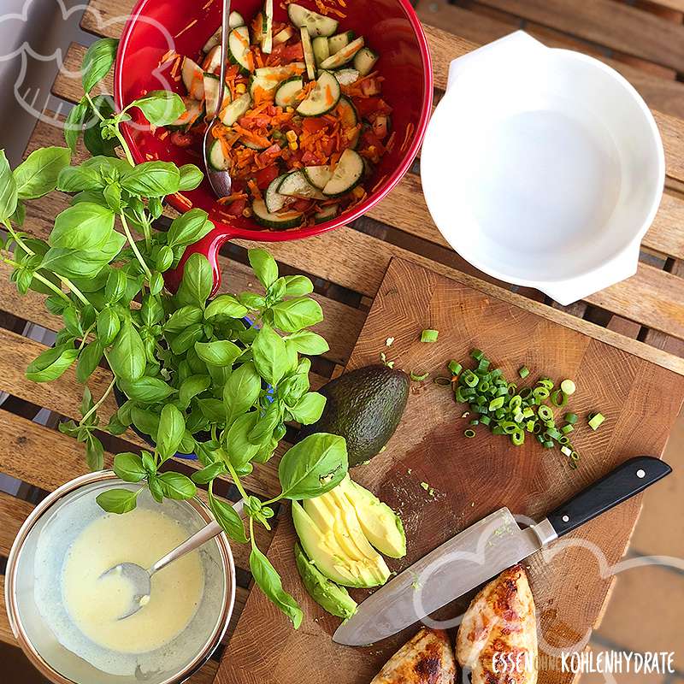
Question: How broad is the chef's knife? In mm, please. Digits only.
Answer: 45

Question: Tell me how wide the avocado half @ [362, 409] is. In mm, please. Digits only.
Answer: 66

Question: 90 millimeters of clearance, enough for the white ceramic bowl @ [544, 167]? Yes or no?
Answer: no

